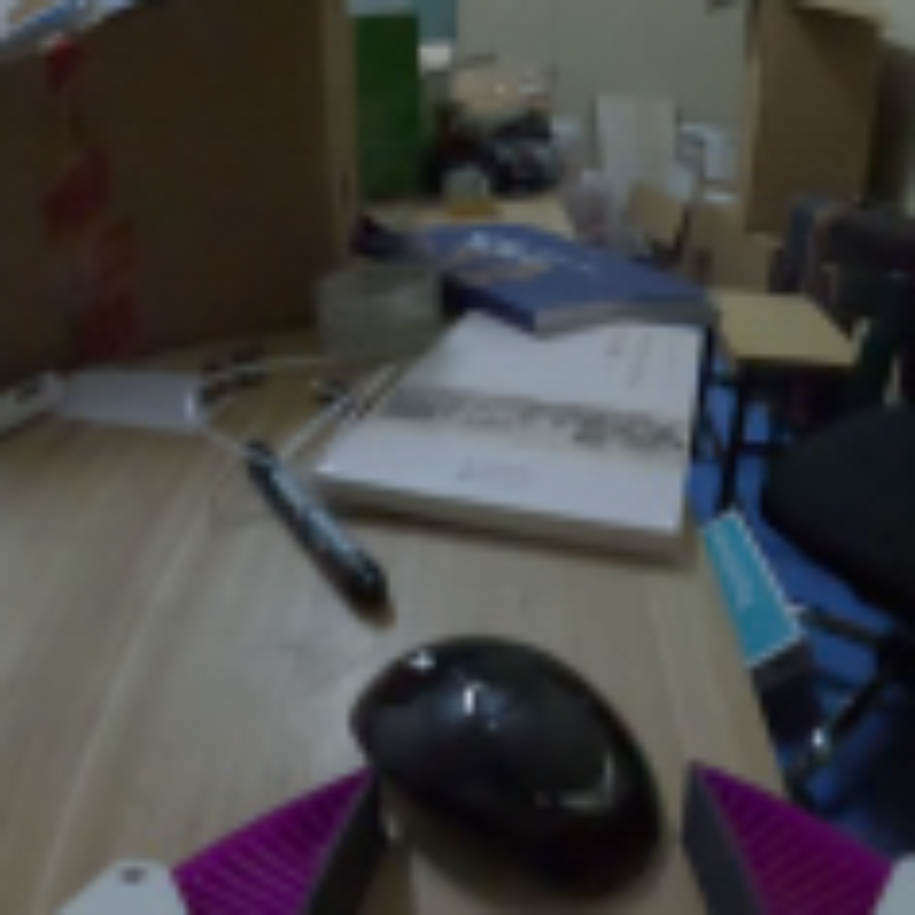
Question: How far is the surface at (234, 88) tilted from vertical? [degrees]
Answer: 1 degree

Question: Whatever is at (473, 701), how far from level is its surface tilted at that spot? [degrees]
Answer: 6 degrees

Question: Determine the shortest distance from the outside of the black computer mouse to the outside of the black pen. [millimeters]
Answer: 58 mm

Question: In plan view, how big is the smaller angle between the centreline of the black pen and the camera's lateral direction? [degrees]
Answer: 55 degrees

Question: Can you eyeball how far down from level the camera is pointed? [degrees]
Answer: 32 degrees

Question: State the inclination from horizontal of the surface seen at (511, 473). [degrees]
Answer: 2 degrees

